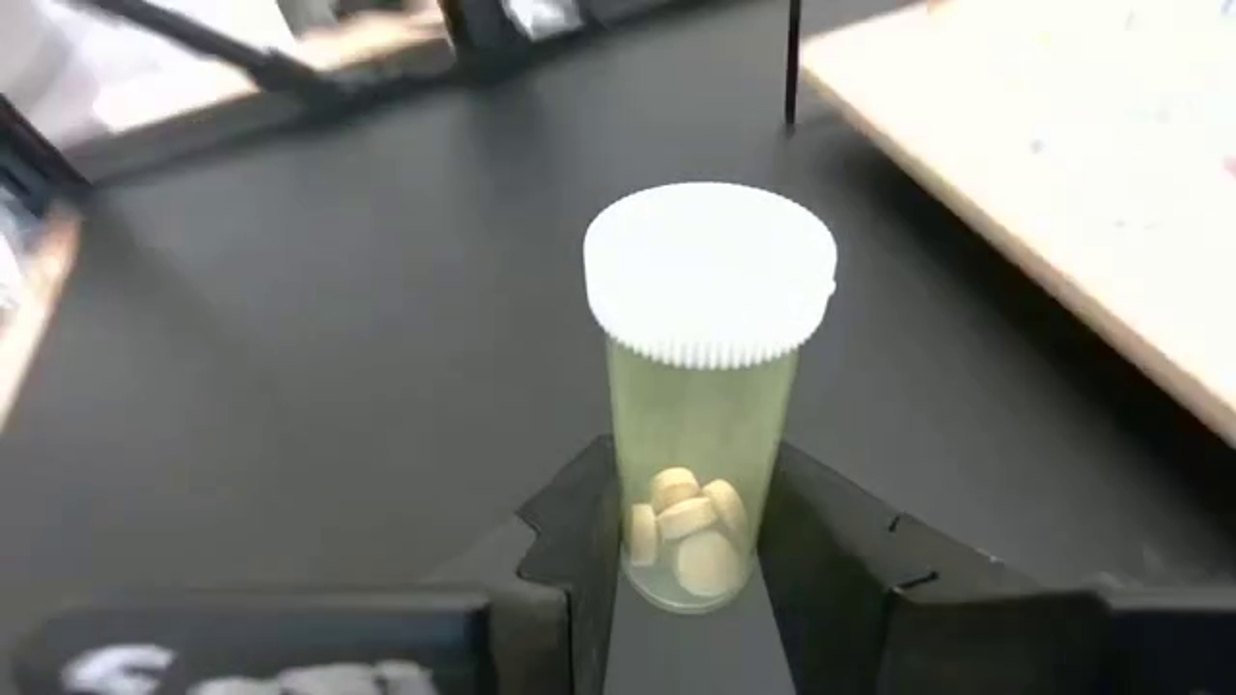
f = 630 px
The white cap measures 2.9 centimetres across.
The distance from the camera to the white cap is 7.5 centimetres.
